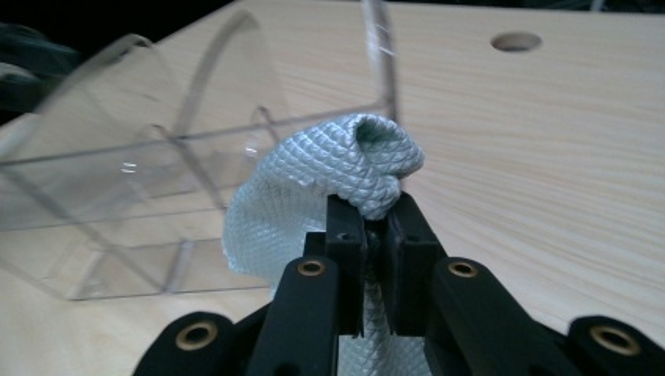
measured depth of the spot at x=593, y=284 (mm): 181
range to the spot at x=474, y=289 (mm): 61
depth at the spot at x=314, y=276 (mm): 66
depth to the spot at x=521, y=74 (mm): 325
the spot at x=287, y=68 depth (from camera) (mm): 435
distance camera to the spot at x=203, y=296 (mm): 225
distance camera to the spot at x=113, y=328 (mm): 221
